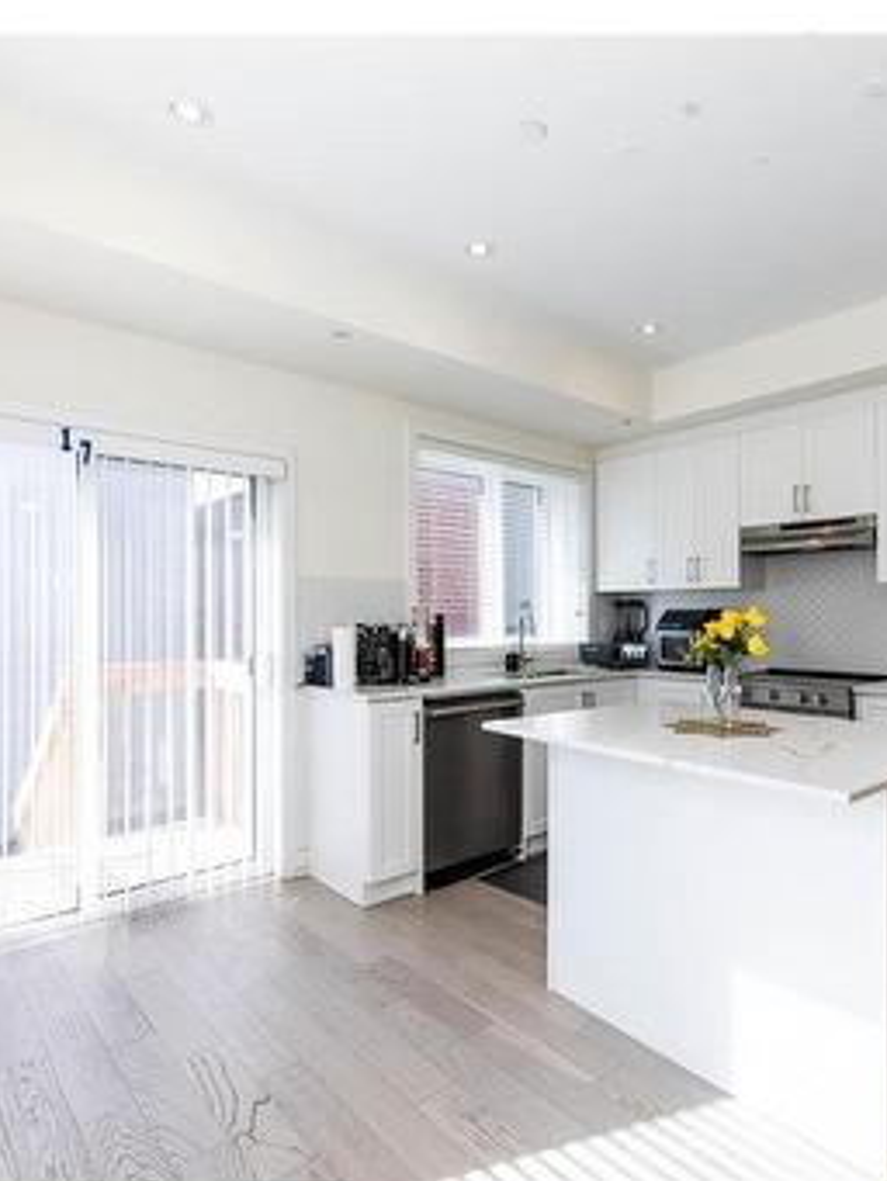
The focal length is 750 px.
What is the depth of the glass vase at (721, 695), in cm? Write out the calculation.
Edges: (725, 663), (725, 727)
Actual size ~ 21.3 cm
Size in pixels = 727 - 663 = 64 px
Distance = focal length * actual size / size in pixels = 750 * 21.3 / 64 = 249.6 cm
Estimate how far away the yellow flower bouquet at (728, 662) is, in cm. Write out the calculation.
Edges: (762, 608), (711, 717)
Actual size ~ 38.2 cm
Size in pixels = sqrt((762 - 711)**2 + (717 - 608)**2) = 120 px
Distance = focal length * actual size / size in pixels = 750 * 38.2 / 120 = 238.8 cm
